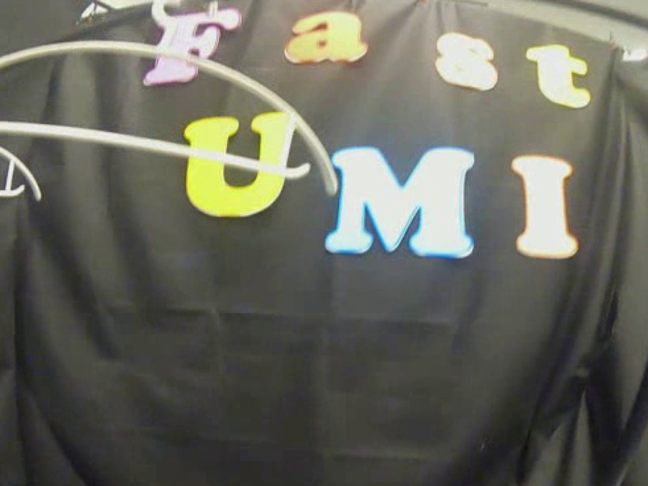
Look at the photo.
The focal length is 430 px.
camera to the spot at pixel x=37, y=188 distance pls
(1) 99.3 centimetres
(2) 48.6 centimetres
1

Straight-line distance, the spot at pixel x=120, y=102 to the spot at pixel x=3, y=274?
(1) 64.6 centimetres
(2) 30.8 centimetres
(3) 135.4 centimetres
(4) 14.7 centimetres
1

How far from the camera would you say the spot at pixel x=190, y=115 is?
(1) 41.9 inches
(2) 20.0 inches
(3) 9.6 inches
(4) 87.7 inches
1

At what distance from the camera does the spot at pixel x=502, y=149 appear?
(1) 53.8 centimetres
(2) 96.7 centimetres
2

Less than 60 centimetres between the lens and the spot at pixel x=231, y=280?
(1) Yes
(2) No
2

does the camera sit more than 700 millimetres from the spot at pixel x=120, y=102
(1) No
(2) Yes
2

